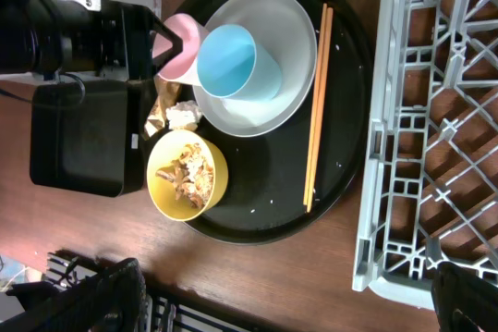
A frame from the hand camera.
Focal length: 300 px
1. Tool frame: the pale grey round plate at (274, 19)'s up/down offset from the tool axis?
A. up by 3.2 inches
B. down by 3.2 inches
A.
2. how far left-right is the pale grey round plate relative to the hand
Left by 0.6 inches.
3. What depth would a depth sensor at the camera report for the pale grey round plate?
A. 28.9 inches
B. 15.3 inches
C. 8.1 inches
B.
